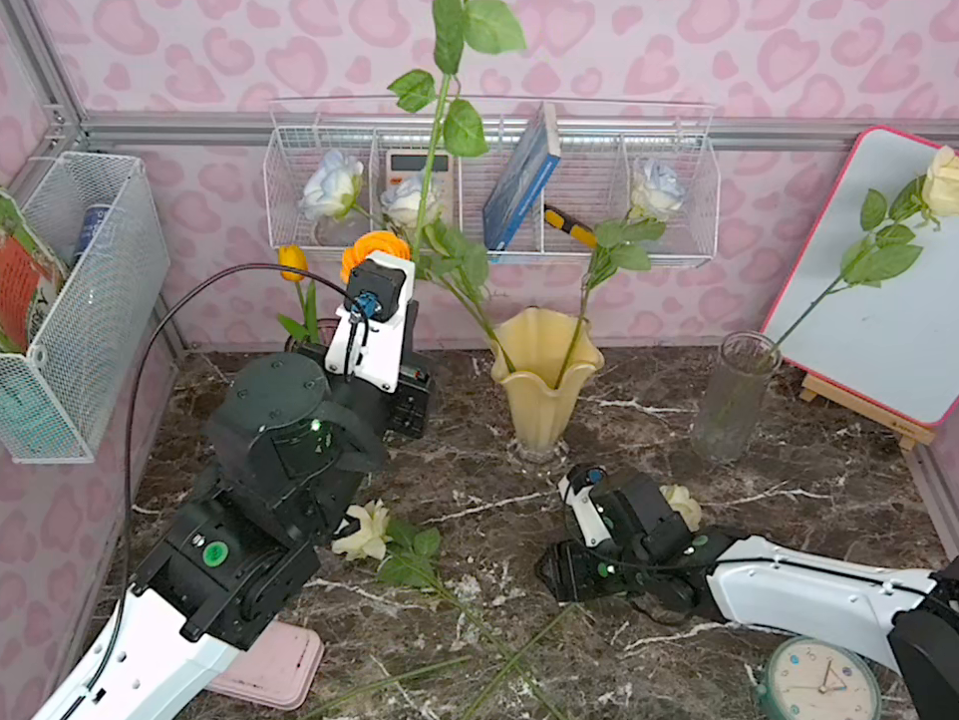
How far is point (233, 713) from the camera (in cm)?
86.4
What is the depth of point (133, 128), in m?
0.956
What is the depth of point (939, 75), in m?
0.936
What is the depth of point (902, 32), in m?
0.898
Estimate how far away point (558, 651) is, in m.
0.907
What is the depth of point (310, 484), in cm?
45.6
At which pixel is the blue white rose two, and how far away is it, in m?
(657, 190), 0.838 m
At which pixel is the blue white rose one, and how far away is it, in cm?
(332, 190), 80.6 cm
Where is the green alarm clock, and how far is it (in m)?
(817, 709), 0.828 m
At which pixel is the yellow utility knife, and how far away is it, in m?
(559, 219), 0.999 m
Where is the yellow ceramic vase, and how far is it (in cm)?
(546, 361), 99.3 cm
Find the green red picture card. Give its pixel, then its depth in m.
(8, 274), 0.770 m
